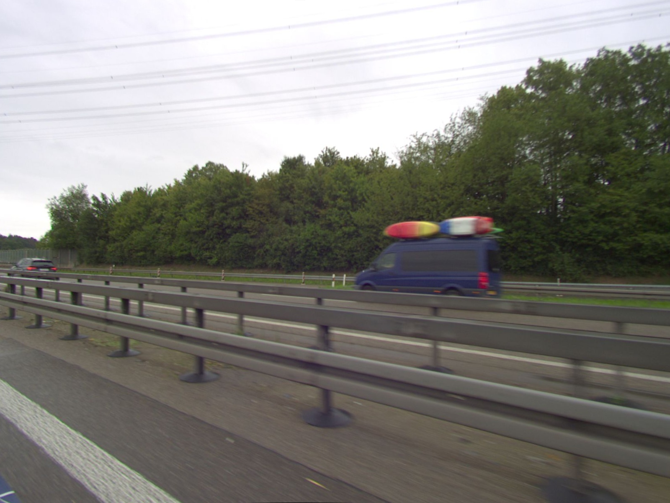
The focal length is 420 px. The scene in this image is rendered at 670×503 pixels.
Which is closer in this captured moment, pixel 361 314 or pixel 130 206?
pixel 361 314

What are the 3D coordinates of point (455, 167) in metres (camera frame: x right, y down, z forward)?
(10.54, -7.17, 37.69)

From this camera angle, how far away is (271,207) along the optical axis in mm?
49070

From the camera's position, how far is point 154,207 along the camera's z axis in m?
60.7

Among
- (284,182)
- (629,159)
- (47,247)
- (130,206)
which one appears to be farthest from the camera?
(47,247)

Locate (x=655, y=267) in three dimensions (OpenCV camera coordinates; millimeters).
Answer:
(22189, 1042, 30864)

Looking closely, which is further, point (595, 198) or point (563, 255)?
point (595, 198)

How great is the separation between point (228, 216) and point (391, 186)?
19.9 meters

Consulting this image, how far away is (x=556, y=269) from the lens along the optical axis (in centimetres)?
1365

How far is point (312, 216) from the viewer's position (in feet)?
150

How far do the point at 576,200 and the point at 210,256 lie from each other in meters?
37.1

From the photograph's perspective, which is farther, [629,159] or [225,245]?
[225,245]

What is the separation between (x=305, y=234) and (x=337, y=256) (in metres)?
4.49

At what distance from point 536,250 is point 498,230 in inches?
52.1

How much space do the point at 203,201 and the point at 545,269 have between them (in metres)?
44.6

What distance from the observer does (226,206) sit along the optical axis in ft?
163

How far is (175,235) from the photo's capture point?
5435 cm

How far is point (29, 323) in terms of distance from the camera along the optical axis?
9.14 metres

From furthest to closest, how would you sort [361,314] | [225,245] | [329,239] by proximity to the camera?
1. [225,245]
2. [329,239]
3. [361,314]

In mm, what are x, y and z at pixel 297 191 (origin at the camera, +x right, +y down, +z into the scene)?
(-4231, -6446, 45761)

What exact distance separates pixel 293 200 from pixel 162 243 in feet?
63.5

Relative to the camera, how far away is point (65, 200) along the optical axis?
230 ft

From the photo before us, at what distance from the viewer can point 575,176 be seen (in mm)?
31251
